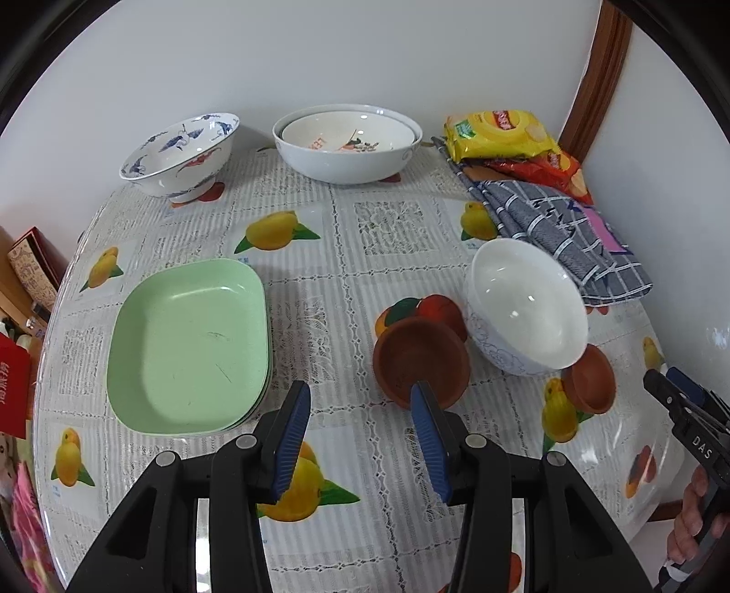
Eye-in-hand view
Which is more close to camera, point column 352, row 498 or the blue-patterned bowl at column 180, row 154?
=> point column 352, row 498
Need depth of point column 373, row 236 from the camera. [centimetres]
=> 28.5 centimetres
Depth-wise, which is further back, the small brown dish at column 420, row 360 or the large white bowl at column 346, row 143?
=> the large white bowl
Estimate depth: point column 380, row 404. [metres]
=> 0.202 metres
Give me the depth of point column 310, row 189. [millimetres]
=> 322 millimetres
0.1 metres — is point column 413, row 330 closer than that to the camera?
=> no
